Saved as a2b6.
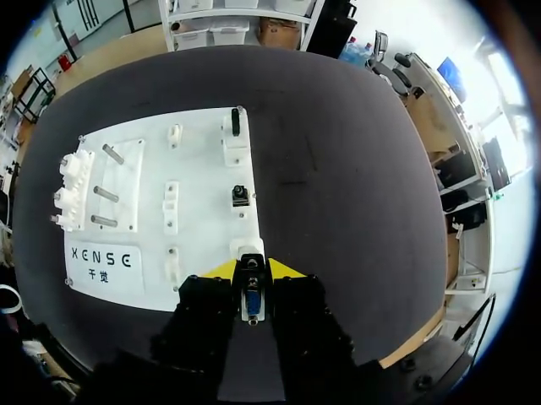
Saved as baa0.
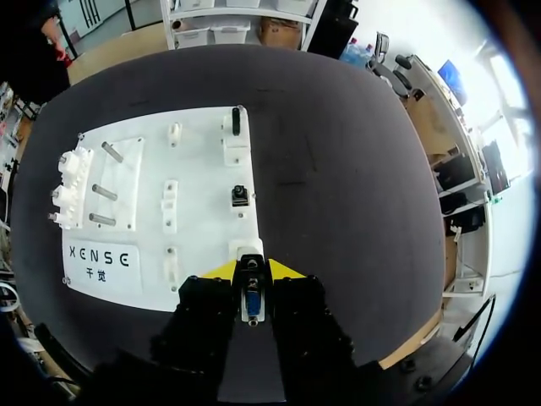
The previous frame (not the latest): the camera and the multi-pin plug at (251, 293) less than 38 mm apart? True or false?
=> false
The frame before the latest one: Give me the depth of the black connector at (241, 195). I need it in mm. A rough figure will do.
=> roughly 173 mm
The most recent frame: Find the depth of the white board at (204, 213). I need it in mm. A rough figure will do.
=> roughly 183 mm
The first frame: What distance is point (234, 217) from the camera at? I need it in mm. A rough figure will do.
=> roughly 188 mm
